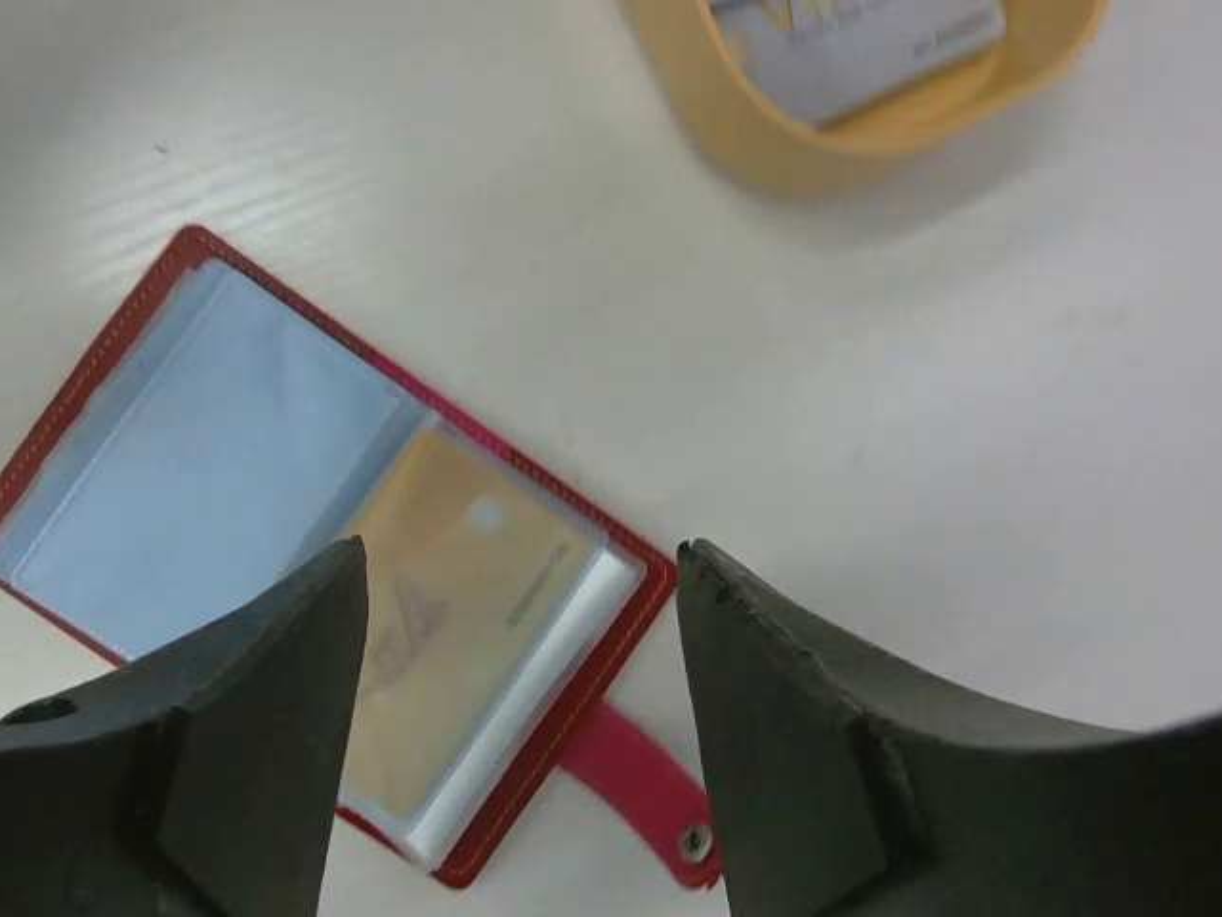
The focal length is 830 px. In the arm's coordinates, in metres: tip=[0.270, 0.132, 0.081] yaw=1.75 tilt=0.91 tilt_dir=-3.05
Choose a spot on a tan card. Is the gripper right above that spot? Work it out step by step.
Tan card: pixel (480, 553)
Going straight down, the gripper lands at: (493, 531)
Gap right in the picture ≈ -0.003 m
Gap up in the picture ≈ -0.006 m
Picture right, in the arm's axes = (cos(yaw), sin(yaw)) = (cos(1.75), sin(1.75)) = (-0.178, 0.984)
Picture up, in the arm's axes = (-sin(yaw), cos(yaw)) = (-0.984, -0.178)
Move = gap right × picture right + gap up × picture up = -0.003 × (-0.178, 0.984) + (-0.006) × (-0.984, -0.178) = (0.006, -0.002) m
Target = tip + move = (0.270, 0.132) + (0.006, -0.002) = (0.276, 0.130) m
Length of the move = √(0.006² + (-0.002)²) = 0.006 m
Lined up (within 0.02 m)? 0.006 < 0.02, so yes
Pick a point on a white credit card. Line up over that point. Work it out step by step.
White credit card: pixel (833, 52)
Going straight down, the gripper lands at: (493, 531)
Gap right in the picture ≈ 0.090 m
Gap up in the picture ≈ 0.127 m
Picture right, in the arm's axes = (cos(yaw), sin(yaw)) = (cos(1.75), sin(1.75)) = (-0.178, 0.984)
Picture up, in the arm's axes = (-sin(yaw), cos(yaw)) = (-0.984, -0.178)
Move = gap right × picture right + gap up × picture up = 0.090 × (-0.178, 0.984) + 0.127 × (-0.984, -0.178) = (-0.141, 0.066) m
Target = tip + move = (0.270, 0.132) + (-0.141, 0.066) = (0.129, 0.198) m
Length of the move = √((-0.141)² + 0.066²) = 0.156 m
Lined up before moving (within 0.02 m)? 0.156 ≥ 0.02, so no
